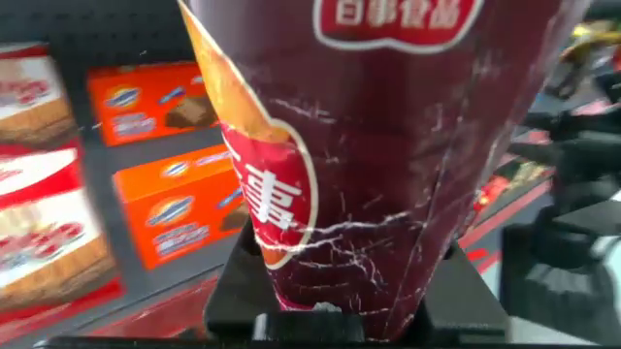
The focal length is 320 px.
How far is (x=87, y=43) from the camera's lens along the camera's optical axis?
320 millimetres

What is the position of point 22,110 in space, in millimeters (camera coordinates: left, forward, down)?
(262, 285, -63)

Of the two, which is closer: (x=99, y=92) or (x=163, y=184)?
(x=163, y=184)

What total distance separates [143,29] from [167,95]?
7.2 cm

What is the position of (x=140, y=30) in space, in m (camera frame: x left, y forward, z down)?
(0.187, 0.343, -0.162)

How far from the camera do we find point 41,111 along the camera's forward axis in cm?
29.5

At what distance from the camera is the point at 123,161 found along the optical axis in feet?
1.18

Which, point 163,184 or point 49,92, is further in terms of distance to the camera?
point 49,92

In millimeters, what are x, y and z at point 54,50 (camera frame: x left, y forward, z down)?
(250, 306, -125)

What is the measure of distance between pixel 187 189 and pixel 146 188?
0.083ft

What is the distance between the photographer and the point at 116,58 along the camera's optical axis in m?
0.34

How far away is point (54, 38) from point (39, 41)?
0.01 metres

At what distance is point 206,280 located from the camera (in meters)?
0.28

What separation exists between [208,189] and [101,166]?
0.20 m

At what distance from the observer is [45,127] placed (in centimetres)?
30.5

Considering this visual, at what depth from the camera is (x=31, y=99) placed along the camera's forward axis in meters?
0.28

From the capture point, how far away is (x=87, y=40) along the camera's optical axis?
0.32m

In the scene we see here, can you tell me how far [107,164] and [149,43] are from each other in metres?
0.14

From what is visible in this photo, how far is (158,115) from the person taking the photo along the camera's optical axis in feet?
1.25

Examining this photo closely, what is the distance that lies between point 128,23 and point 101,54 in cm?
4.3
